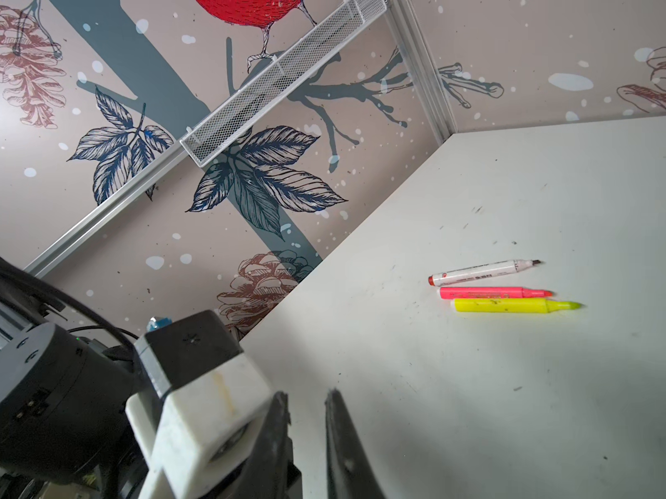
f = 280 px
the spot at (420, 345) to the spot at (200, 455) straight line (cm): 34.8
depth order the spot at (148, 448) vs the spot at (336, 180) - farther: spot at (336, 180)
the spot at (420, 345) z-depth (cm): 38.1
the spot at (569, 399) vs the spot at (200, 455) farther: spot at (569, 399)
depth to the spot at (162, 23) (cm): 47.4
